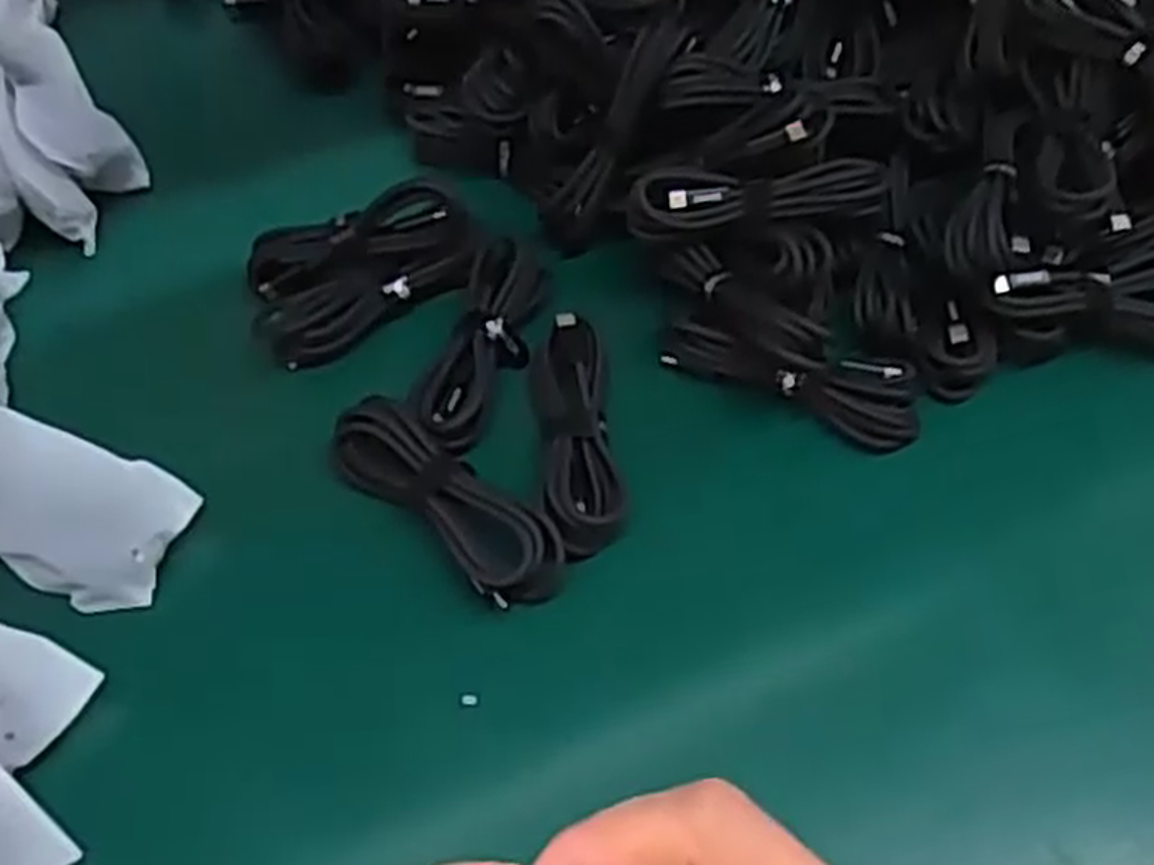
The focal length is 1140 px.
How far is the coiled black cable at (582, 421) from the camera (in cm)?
46.9
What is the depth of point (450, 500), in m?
0.436
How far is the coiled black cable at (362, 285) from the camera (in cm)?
50.7
